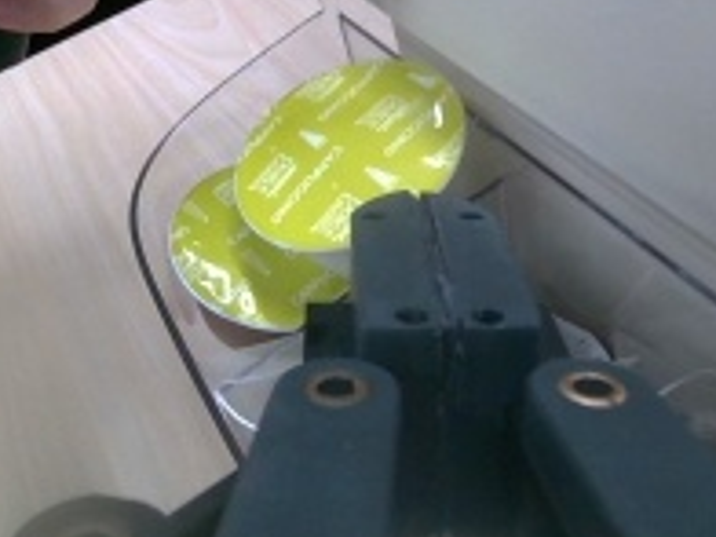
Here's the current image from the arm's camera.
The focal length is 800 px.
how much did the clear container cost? i can't tell the container's price from a photo.
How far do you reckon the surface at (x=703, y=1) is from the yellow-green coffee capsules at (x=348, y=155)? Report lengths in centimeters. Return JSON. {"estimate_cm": 8.2}
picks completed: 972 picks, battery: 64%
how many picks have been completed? 972 picks have been completed.
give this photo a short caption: gripper reaching into a clear container
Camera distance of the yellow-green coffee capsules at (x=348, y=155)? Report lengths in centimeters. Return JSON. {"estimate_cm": 16.9}
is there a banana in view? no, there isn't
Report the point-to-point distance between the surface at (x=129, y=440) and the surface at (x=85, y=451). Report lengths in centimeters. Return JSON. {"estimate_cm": 1.6}
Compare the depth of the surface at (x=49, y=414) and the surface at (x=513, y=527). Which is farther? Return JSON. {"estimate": "surface at (x=49, y=414)"}
